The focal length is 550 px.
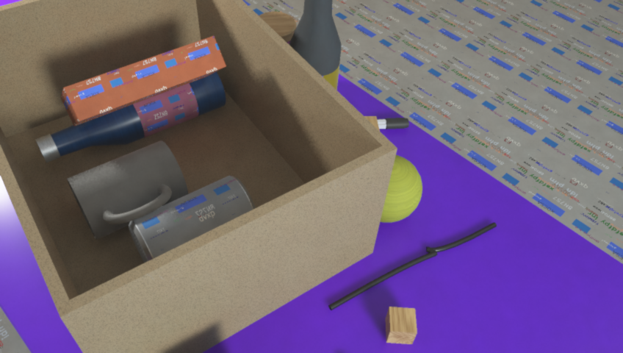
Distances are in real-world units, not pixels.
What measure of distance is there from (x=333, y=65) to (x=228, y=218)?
21.6 centimetres

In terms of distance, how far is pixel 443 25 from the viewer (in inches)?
98.36

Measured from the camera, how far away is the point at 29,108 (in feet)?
2.30

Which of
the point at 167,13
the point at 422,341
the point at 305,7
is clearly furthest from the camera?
the point at 167,13

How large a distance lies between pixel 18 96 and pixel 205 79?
0.23 m

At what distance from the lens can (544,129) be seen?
2.08 meters

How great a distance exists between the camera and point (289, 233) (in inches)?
19.04

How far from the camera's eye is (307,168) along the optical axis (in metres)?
0.66

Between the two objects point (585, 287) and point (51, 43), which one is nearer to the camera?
point (585, 287)

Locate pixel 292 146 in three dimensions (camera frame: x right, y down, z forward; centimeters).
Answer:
(-2.3, -3.6, 66.9)

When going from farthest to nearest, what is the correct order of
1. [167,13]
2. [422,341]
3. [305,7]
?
1. [167,13]
2. [305,7]
3. [422,341]

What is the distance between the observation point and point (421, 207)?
0.67 meters

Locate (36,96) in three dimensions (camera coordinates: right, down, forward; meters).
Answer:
(-0.346, -0.100, 0.696)

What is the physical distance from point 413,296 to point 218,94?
0.35 m

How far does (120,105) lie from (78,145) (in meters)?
0.12

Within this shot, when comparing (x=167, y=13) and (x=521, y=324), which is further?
(x=167, y=13)

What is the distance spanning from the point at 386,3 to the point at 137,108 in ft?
6.98

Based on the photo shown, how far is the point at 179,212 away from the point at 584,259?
0.45m

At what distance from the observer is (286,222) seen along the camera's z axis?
1.538 ft

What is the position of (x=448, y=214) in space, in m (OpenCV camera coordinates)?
(0.164, 0.045, 0.665)

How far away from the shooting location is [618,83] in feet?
7.49

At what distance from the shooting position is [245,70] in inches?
27.26

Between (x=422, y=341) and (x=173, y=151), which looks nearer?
(x=422, y=341)
